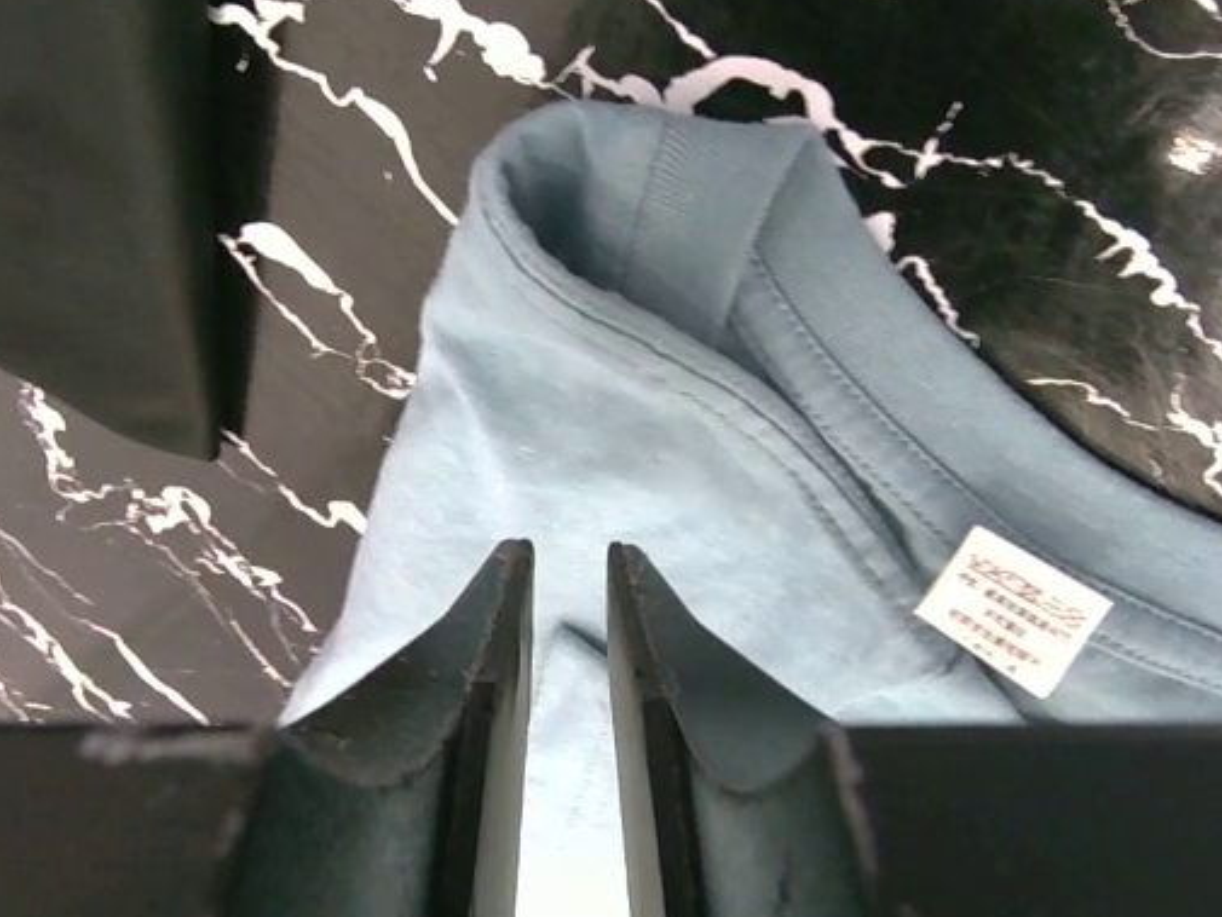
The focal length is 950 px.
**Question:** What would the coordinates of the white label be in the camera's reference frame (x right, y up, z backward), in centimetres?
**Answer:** (7.1, -2.7, -15.9)

